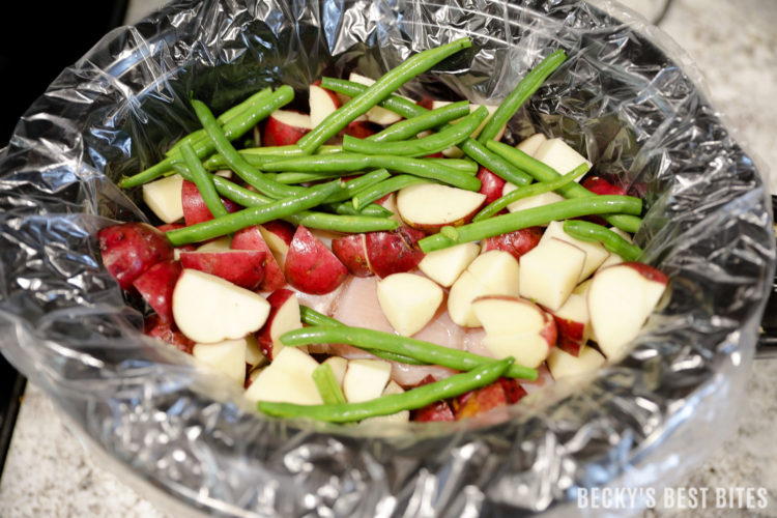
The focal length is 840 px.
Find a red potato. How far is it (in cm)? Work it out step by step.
Pixel: (623, 303)
Endpoints: (599, 347), (643, 264)
Apparent size = √((643 - 599)² + (347 - 264)²) = 94 px
Real size ≈ 3.9 cm
Distance = focal length · real size / apparent size = 840 · 3.9 / 94 = 34.9 cm
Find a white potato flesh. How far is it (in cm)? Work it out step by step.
Pixel: (216, 308)
Endpoints: (173, 297), (266, 319)
Apparent size = √((266 - 173)² + (319 - 297)²) = 96 px
Real size ≈ 4.2 cm
Distance = focal length · real size / apparent size = 840 · 4.2 / 96 = 36.8 cm
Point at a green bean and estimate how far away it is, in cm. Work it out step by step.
Pixel: (397, 346)
Endpoints: (283, 334), (536, 371)
Apparent size = √((536 - 283)² + (371 - 334)²) = 256 px
Real size ≈ 11.3 cm
Distance = focal length · real size / apparent size = 840 · 11.3 / 256 = 37.1 cm
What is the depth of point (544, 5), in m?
0.416
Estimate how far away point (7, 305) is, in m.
0.330
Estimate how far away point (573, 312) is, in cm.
36.6
